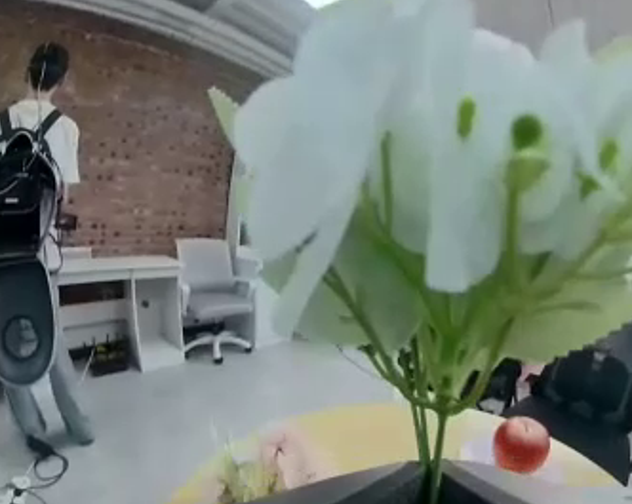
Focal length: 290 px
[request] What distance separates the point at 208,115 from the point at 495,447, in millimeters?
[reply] about 3041 mm
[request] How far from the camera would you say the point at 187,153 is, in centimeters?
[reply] about 258.1 cm
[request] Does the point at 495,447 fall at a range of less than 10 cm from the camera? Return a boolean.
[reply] false
